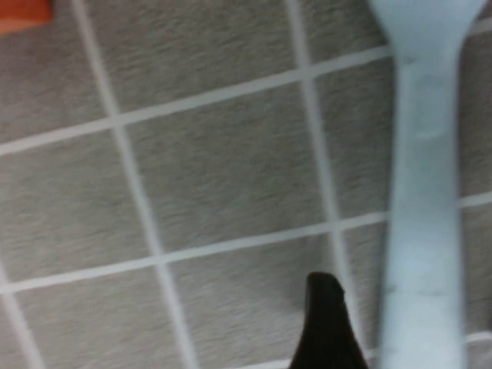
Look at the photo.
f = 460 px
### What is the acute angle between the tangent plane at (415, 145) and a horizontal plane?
~2°

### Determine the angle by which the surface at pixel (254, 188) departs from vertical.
~90°

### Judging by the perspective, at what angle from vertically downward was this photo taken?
~16°

